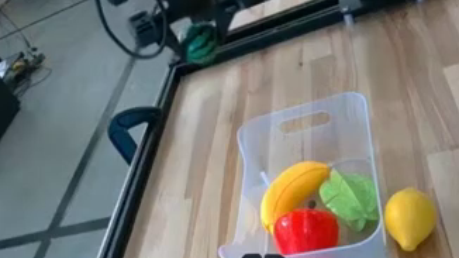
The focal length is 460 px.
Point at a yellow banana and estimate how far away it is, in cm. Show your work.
Pixel: (299, 181)
Edge pixels: (261, 216), (318, 163)
Span in the image = √((318 − 261)² + (216 − 163)²) = 78 px
True span ≈ 7.8 cm
Distance = focal length × true span / span in the image = 460 × 7.8 / 78 = 46.0 cm
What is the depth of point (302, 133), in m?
0.577
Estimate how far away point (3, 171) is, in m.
2.645
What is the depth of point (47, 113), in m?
2.972
